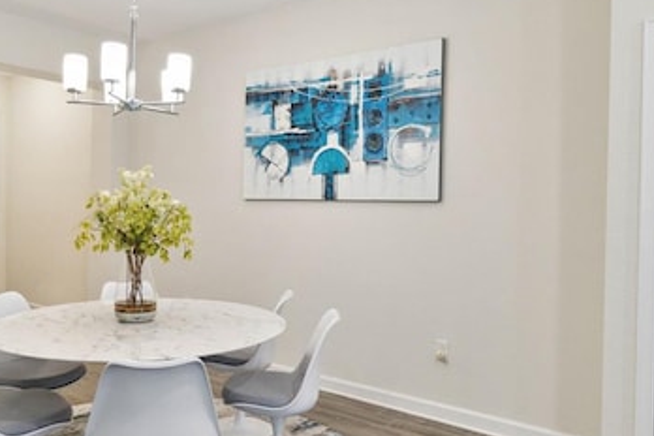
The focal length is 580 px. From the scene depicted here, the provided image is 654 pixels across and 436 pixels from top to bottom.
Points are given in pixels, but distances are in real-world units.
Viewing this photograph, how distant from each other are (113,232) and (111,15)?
273 centimetres

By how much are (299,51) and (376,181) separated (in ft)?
3.79

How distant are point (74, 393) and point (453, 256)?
2.62m

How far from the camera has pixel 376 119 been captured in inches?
148

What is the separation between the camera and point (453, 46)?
3.54m

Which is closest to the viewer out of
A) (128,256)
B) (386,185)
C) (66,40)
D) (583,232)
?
(128,256)

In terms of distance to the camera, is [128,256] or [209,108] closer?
[128,256]

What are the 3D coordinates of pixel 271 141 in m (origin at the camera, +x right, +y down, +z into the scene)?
(-0.43, -0.56, 4.26)

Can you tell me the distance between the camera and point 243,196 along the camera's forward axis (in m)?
4.44

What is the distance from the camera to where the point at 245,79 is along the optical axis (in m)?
4.45

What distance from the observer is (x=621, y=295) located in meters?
2.49

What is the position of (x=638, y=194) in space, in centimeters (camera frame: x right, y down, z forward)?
(121, -9, 245)

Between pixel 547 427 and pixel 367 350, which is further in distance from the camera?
pixel 367 350

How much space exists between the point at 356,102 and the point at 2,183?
4.71 metres

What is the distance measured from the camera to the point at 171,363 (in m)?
1.69

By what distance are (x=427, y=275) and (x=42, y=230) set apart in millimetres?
4341

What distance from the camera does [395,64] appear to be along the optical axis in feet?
12.1

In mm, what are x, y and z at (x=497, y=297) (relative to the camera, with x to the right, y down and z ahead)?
(939, 451, 3396)

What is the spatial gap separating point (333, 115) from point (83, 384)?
2568mm

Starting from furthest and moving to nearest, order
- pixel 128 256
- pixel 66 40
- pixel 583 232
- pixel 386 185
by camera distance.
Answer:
pixel 66 40, pixel 386 185, pixel 583 232, pixel 128 256

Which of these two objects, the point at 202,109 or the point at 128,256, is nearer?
the point at 128,256

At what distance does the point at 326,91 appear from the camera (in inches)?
157

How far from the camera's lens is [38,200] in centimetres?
598
